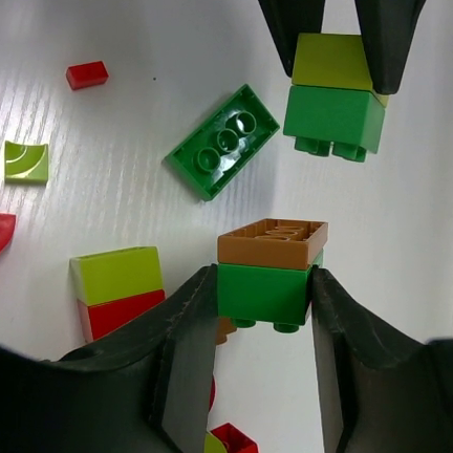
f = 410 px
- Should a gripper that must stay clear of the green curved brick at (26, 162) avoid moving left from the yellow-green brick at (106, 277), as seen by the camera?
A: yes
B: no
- A: yes
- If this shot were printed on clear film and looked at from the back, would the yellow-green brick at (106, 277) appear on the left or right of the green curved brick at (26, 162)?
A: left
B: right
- A: left
